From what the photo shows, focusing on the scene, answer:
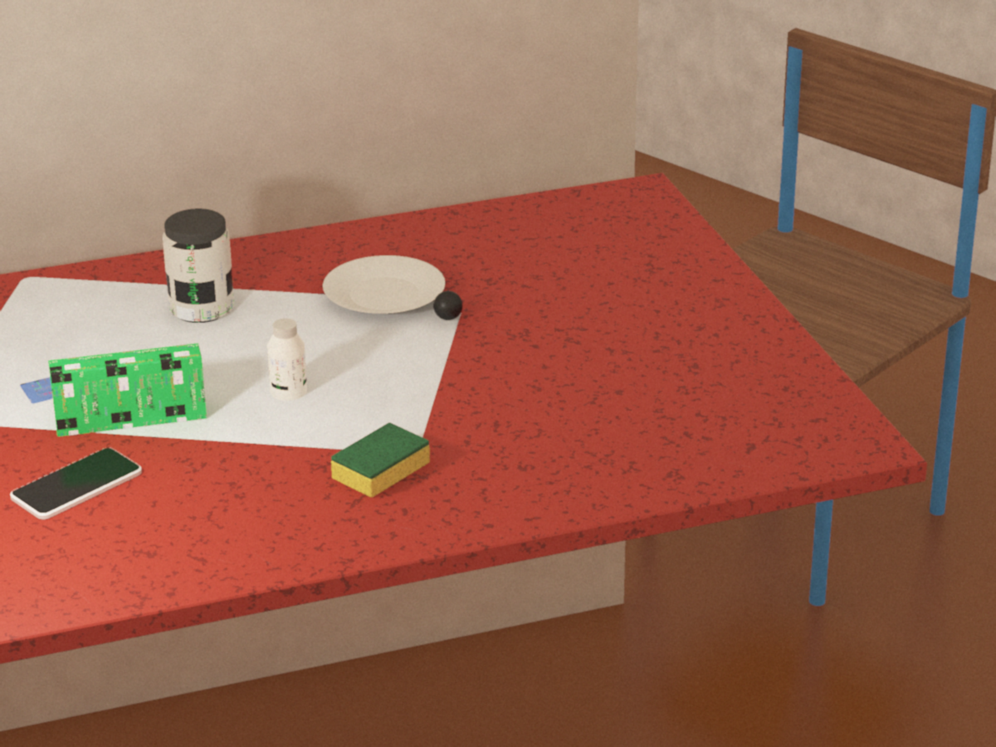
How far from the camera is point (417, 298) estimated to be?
125.19 inches

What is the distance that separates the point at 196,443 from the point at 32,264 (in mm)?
681

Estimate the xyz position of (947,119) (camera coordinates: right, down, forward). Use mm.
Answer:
(767, -433, 3985)

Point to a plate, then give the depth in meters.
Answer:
(383, 284), 3.216 meters

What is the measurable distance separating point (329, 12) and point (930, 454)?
1.71m

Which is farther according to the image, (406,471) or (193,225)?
(193,225)

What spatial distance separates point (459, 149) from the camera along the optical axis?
3.56 meters

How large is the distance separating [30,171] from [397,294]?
58.8 cm

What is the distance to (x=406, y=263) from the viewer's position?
10.646 feet

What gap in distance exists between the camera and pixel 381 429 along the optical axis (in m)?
2.84

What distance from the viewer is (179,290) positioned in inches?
122.38

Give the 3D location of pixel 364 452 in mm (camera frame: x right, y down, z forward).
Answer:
(-159, 95, 2791)

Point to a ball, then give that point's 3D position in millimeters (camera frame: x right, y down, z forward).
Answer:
[447, 305], at (-67, -90, 3110)

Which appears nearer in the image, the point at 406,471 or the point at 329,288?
the point at 406,471

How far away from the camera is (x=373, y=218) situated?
3399mm

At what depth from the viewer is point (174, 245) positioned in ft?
10.10

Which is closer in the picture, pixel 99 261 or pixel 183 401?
pixel 183 401

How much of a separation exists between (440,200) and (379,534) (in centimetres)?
100.1

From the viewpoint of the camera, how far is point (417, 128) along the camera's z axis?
351.9 centimetres
